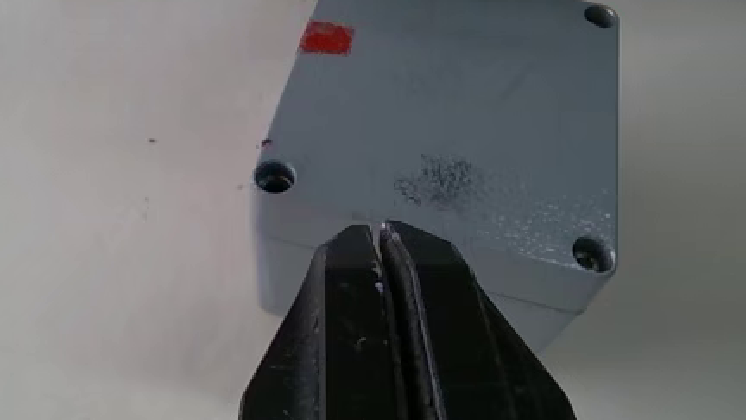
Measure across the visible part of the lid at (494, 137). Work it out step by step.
True span ~ 7.1 cm
Endpoints: (284, 90), (615, 164)
Span in pixels = sqrt((615 - 284)**2 + (164 - 90)**2) = 339 px
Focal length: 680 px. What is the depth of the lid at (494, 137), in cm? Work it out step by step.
Distance from the camera = focal length * true span / span in pixels = 680 * 7.1 / 339 = 14.2 cm
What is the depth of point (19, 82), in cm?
21.6
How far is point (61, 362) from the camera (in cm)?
16.7
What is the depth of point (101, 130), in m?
0.207
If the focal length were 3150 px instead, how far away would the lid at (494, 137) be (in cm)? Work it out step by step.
Distance from the camera = focal length * true span / span in pixels = 3150 * 7.1 / 339 = 66.0 cm
